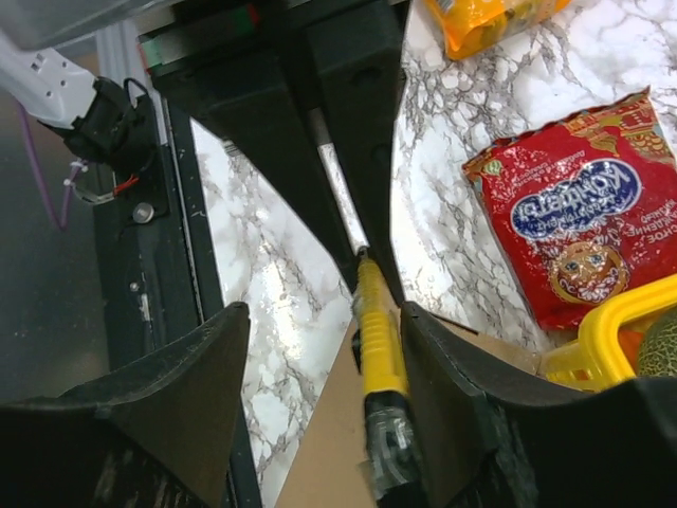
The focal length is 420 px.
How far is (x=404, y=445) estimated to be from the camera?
8.4 centimetres

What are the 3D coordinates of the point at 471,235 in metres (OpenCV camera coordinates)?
(0.154, -0.024, 0.491)

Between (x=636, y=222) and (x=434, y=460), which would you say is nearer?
(x=434, y=460)

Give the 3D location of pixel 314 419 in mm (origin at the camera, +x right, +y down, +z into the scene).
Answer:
(-26, 161, 408)

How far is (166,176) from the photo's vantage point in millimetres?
577

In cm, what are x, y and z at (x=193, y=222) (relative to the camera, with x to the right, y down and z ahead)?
(-19.9, -4.5, 55.8)

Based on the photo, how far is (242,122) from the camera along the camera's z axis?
0.346ft

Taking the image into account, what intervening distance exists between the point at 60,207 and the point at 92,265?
0.359 ft

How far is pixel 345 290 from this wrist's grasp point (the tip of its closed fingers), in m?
0.35

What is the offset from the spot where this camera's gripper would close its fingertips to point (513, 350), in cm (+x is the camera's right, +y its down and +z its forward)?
(17.0, 7.1, 24.5)

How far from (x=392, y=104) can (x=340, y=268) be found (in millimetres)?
72

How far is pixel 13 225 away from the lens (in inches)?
23.44

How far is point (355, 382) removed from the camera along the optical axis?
0.41 meters

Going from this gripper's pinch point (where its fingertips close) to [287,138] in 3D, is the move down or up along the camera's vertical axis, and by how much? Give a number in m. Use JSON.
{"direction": "up", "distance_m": 0.052}

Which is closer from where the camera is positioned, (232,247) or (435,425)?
(435,425)

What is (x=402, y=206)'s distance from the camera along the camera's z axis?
20.20 inches

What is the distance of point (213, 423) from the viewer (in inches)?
4.11

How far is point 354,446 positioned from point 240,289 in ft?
0.77

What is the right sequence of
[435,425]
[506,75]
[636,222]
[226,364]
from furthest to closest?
[506,75], [636,222], [226,364], [435,425]

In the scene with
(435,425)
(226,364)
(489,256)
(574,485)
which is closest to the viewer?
(574,485)

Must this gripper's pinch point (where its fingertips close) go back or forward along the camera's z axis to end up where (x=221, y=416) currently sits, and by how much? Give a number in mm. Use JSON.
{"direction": "back", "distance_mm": 38}

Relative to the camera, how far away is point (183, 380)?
8.6 cm

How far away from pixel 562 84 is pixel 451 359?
552 millimetres

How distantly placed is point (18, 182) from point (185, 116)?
272 mm

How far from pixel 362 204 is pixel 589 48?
0.55 m

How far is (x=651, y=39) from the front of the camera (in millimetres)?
515
